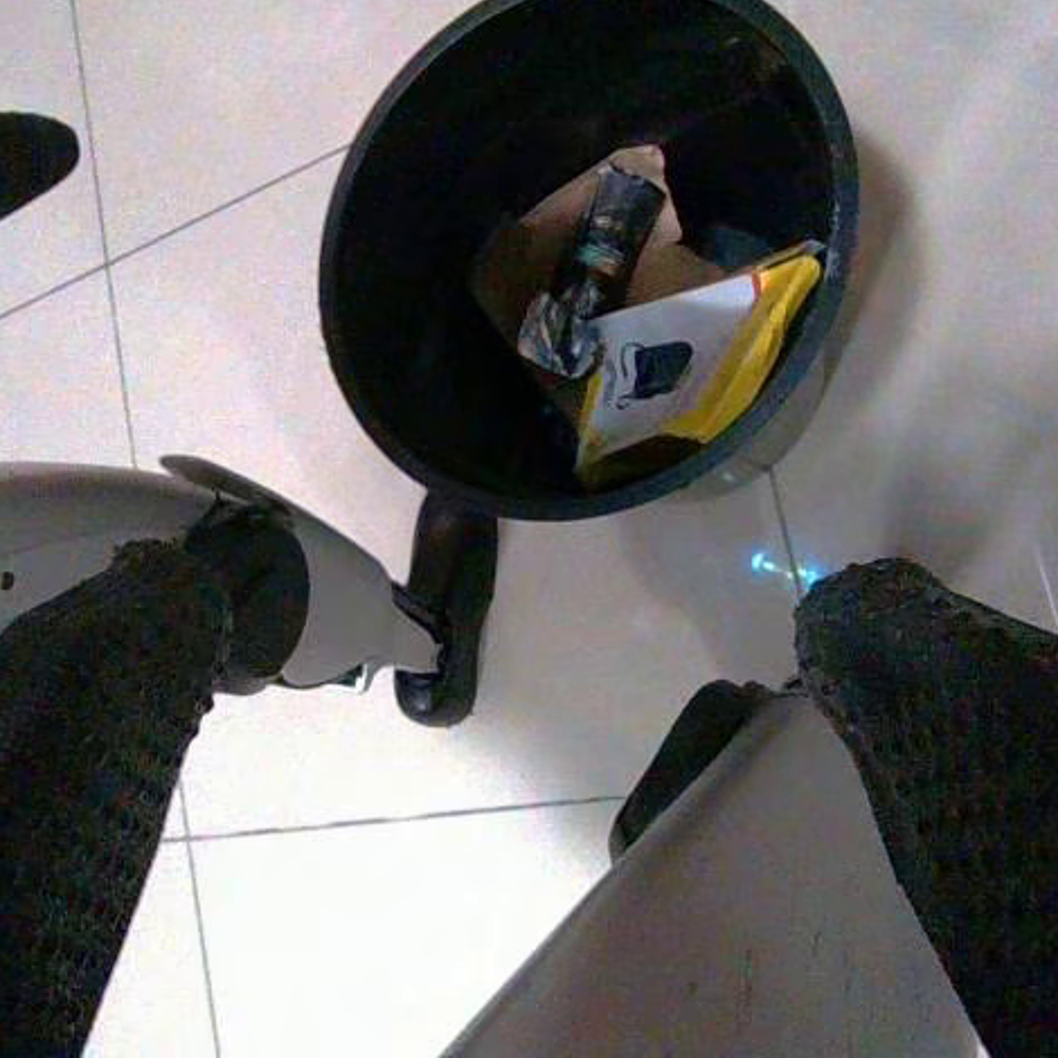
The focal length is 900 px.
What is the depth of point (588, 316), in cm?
56.3
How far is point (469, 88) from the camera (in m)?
0.475
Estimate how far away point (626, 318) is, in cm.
53.6
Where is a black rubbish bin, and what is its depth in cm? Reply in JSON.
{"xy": [561, 73], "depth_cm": 47.7}
